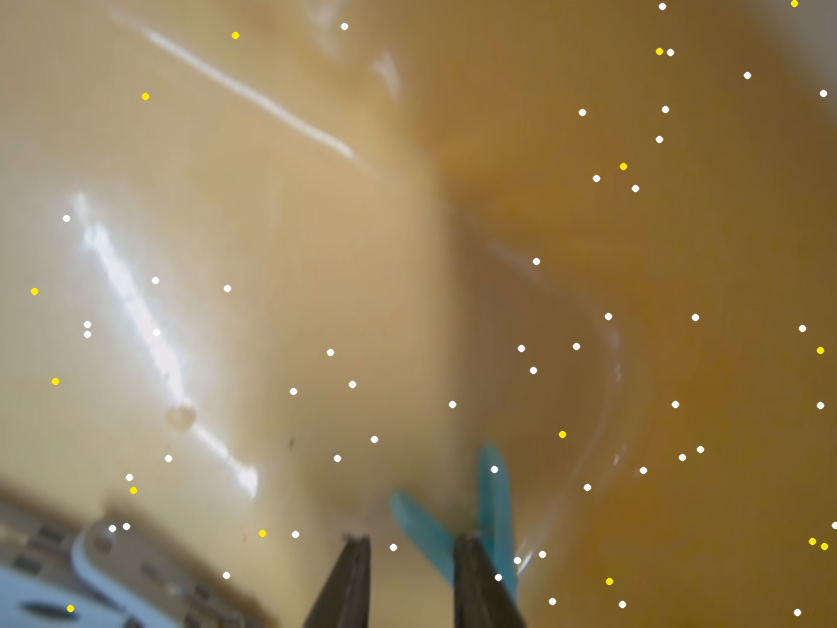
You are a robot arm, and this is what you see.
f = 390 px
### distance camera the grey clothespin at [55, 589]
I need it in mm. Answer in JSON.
{"value_mm": 83}

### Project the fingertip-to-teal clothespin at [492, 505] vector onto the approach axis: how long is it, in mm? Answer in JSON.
{"value_mm": 14}

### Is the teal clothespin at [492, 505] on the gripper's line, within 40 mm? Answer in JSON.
{"value": true}

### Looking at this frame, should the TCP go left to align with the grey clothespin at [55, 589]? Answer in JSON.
{"value": true}

